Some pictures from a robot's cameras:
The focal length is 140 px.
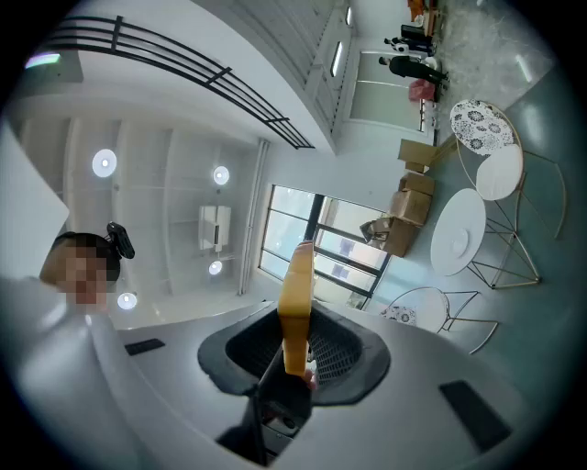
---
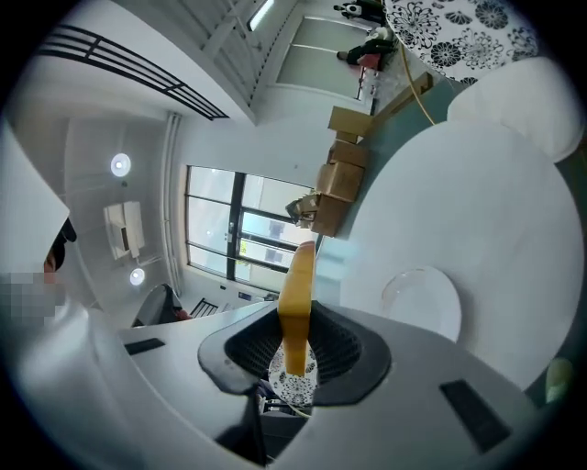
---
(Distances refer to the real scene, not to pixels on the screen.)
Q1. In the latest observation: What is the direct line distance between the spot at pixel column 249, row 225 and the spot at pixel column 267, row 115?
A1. 2.89 m

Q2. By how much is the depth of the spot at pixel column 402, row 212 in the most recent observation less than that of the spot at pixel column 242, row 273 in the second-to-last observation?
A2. 5.11 m

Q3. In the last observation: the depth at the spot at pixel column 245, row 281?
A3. 4.47 m

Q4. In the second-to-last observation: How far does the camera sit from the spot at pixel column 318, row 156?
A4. 3.77 m

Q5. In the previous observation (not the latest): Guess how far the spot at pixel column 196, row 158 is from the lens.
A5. 3.41 m

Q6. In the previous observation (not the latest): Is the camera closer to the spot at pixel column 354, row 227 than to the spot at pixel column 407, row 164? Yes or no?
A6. No

